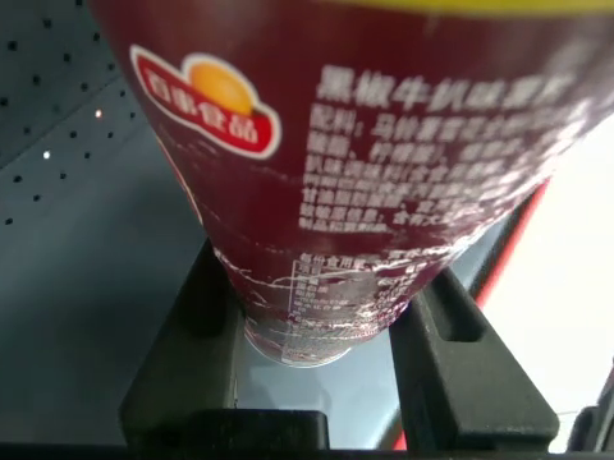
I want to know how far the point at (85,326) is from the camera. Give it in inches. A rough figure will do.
10 inches.
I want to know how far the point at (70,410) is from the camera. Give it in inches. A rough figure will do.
9 inches.
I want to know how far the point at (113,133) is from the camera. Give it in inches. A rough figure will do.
13 inches.
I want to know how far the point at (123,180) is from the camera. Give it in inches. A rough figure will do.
13 inches.
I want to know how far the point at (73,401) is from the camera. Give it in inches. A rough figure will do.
9 inches.
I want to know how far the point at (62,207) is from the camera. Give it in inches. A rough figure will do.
12 inches.
